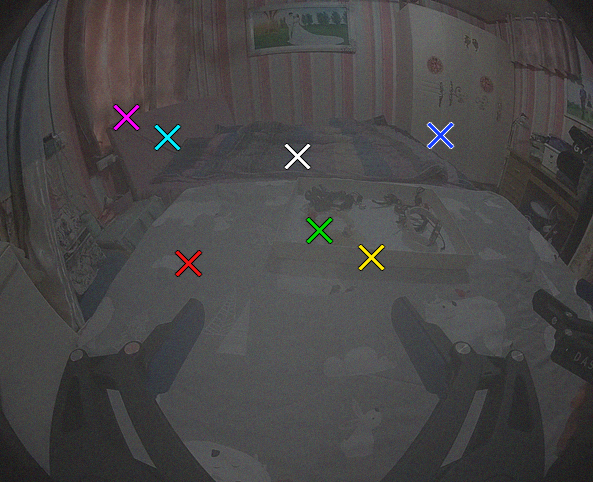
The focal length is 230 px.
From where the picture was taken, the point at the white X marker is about 56in away.
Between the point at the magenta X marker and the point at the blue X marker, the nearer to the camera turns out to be the point at the magenta X marker.
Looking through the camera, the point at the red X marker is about 14in away.
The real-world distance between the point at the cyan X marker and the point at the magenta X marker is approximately 17in.
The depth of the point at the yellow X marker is 13in.
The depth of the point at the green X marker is 15in.
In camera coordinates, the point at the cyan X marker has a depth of 60in.
